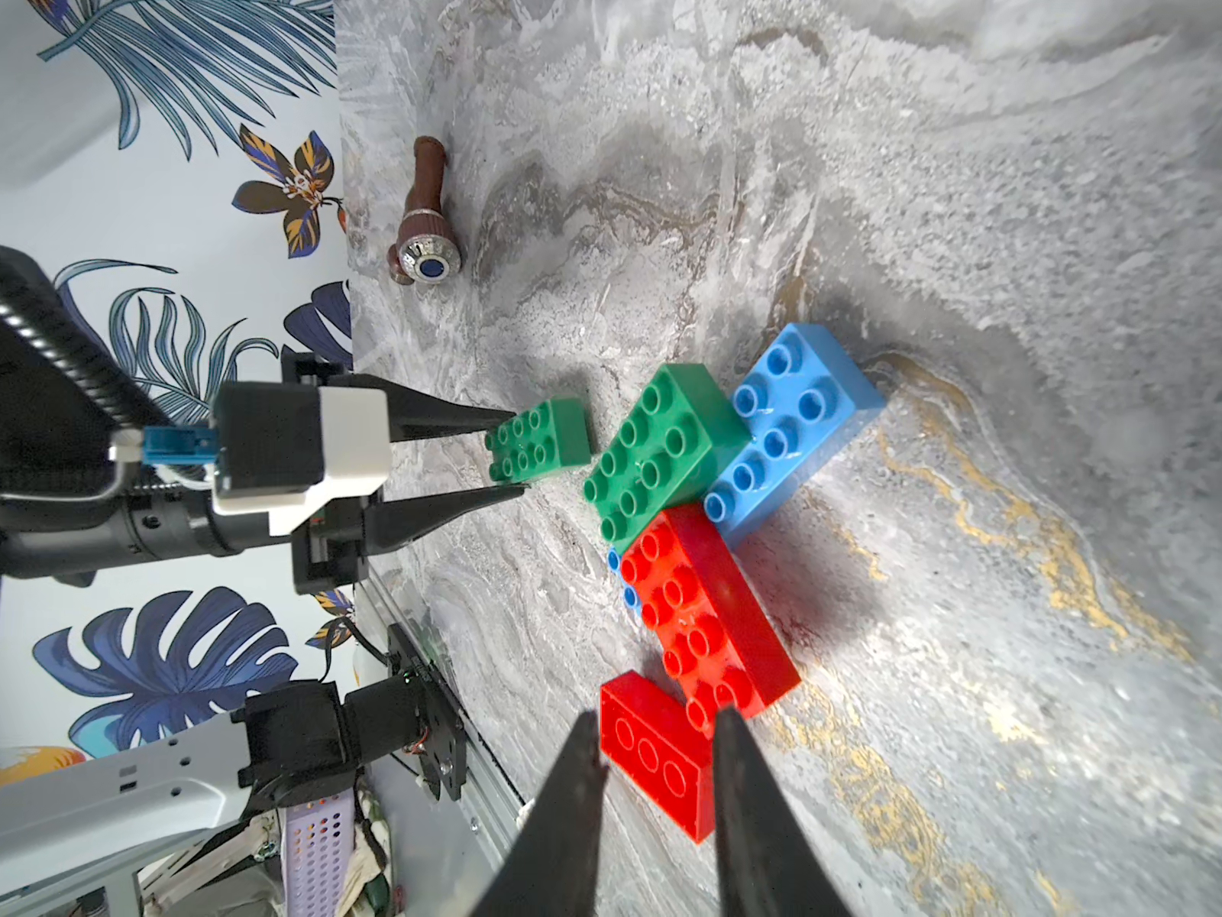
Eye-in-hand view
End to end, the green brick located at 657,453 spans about 6cm.
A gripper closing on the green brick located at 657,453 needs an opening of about 4cm.
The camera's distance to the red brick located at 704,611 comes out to 16cm.
